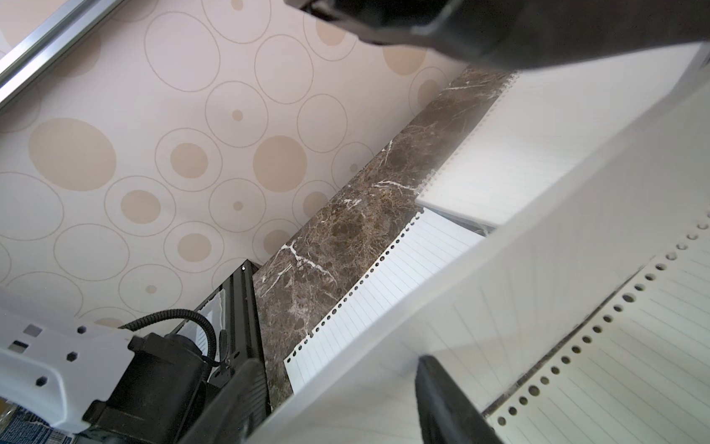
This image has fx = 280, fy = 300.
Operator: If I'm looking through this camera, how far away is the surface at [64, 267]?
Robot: 44.9 cm
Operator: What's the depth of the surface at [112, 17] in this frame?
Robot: 36.5 cm
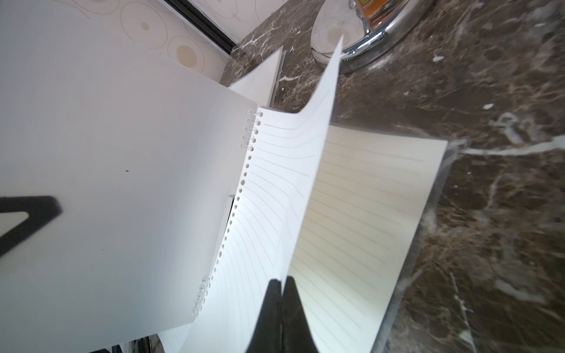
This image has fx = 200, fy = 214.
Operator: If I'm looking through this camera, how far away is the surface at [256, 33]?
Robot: 50.3 cm
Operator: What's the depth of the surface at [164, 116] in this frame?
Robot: 19.1 cm
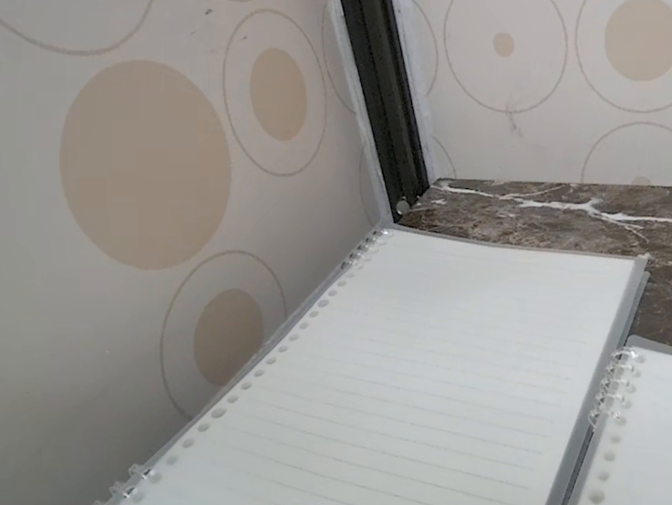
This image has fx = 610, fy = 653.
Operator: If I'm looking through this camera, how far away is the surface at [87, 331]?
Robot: 36.1 cm
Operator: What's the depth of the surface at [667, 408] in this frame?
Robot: 24.0 cm
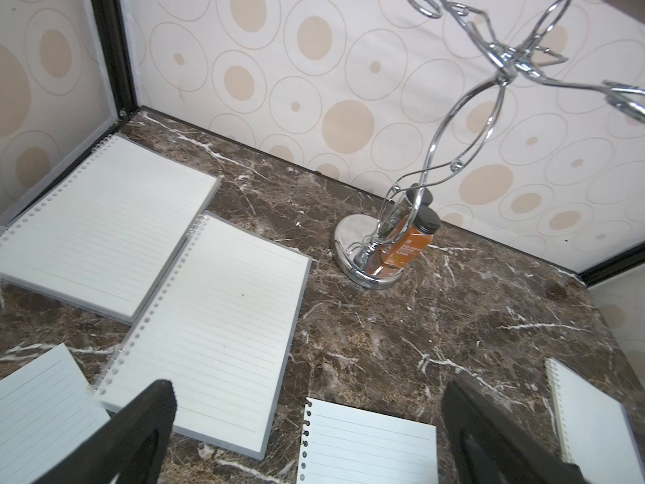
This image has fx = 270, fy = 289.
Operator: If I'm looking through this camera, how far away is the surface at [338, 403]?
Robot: 34.8 cm
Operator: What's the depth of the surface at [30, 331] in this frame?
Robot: 27.0 cm
